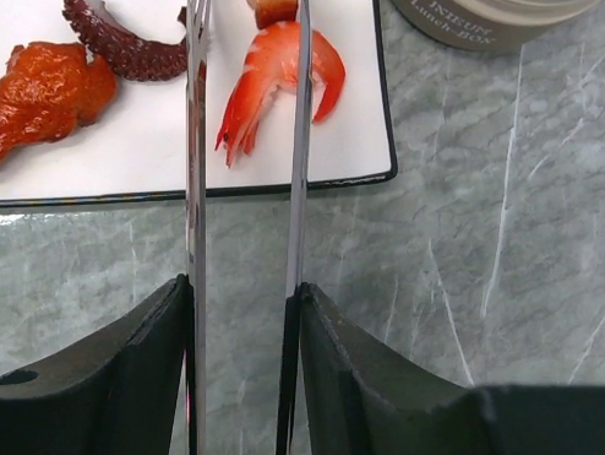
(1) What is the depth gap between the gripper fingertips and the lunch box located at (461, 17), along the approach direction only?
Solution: 13.0 centimeters
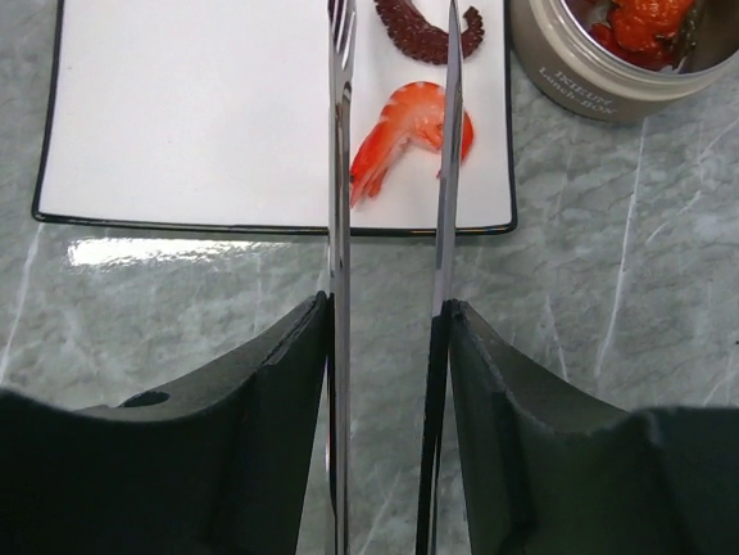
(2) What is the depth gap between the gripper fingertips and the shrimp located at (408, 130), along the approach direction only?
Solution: 11.4 centimeters
